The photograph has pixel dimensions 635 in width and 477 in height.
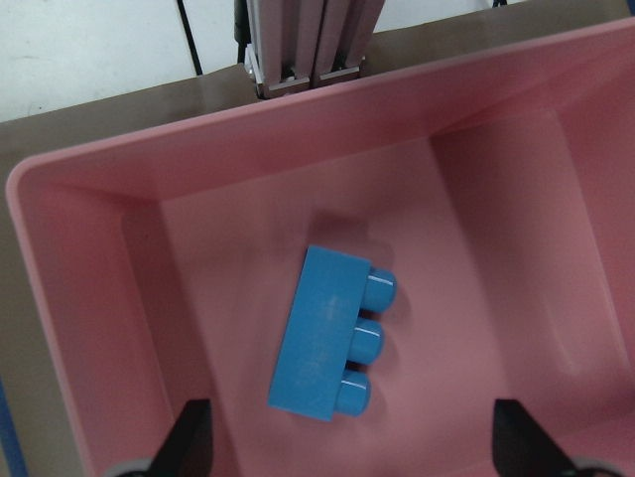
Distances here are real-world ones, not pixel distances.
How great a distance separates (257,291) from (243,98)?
0.409 ft

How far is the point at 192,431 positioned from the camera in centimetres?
12.4

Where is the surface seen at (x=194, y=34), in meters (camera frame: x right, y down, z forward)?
(-0.095, -0.157, 0.351)

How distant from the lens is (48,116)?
287mm

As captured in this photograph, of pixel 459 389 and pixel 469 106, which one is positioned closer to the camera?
pixel 469 106

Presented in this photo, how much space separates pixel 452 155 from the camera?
30.7 centimetres

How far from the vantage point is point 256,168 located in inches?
10.77

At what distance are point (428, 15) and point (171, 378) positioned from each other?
0.32m

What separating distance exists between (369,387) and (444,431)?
0.07m

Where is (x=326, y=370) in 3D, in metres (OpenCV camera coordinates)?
(0.004, 0.073, 0.259)

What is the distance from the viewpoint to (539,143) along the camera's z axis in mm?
313

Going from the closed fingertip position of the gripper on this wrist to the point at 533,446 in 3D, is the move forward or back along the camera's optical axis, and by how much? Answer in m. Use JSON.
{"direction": "back", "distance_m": 0.043}

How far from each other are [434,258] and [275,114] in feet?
0.49

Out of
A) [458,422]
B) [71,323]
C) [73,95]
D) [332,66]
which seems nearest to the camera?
[71,323]

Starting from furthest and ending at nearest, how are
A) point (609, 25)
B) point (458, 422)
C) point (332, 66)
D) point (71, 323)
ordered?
point (458, 422) → point (332, 66) → point (609, 25) → point (71, 323)

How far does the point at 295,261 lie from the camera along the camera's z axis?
294 millimetres

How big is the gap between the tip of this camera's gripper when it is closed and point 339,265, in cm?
11.0

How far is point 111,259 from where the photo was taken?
0.26 metres

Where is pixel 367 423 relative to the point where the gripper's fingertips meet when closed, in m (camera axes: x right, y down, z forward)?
(0.018, 0.059, 0.133)

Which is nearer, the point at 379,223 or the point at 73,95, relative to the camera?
the point at 379,223

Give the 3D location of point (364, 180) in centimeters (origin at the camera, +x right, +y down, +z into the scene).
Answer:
(2.9, -3.9, 30.1)

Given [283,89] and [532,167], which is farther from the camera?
[532,167]

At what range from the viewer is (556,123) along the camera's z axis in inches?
12.40

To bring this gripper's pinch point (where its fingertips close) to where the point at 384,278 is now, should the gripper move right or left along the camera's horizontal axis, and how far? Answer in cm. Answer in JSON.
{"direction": "right", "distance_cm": 2.5}

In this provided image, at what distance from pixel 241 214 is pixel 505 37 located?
0.714ft

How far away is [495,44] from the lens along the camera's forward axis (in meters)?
0.32

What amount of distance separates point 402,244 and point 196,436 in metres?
0.20
